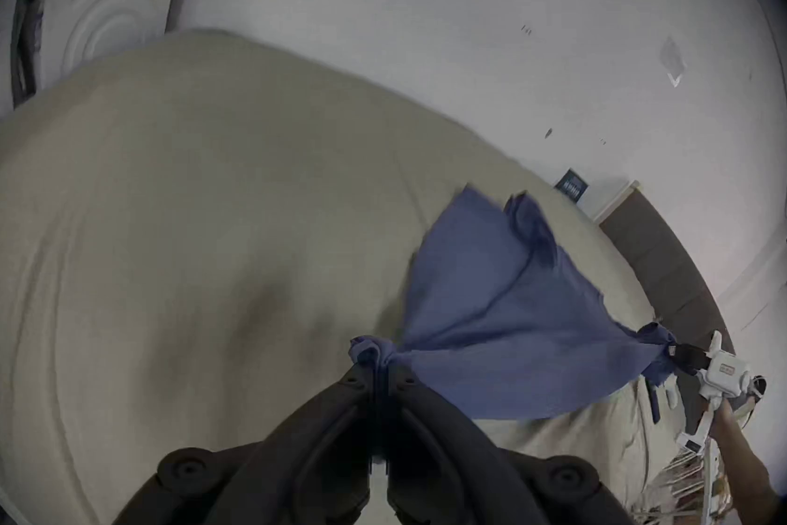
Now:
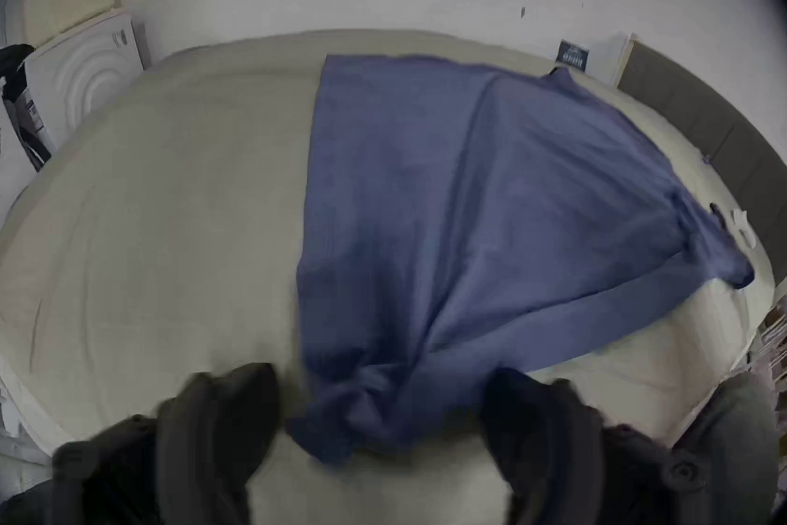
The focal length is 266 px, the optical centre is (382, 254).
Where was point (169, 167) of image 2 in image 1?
[147, 283]
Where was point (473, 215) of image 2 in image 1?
hidden
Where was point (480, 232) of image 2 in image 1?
hidden
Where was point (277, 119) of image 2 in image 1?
[298, 263]
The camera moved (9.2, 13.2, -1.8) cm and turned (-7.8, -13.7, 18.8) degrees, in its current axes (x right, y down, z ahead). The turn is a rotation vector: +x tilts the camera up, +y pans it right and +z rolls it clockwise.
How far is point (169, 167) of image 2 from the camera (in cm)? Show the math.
Match in image 1: (147, 283)
Lens distortion: too large to triangulate
Depth by eye ≈ 19.8 cm
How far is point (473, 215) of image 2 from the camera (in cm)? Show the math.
Match in image 1: hidden, so can't triangulate
Depth by eye ≈ 19.2 cm
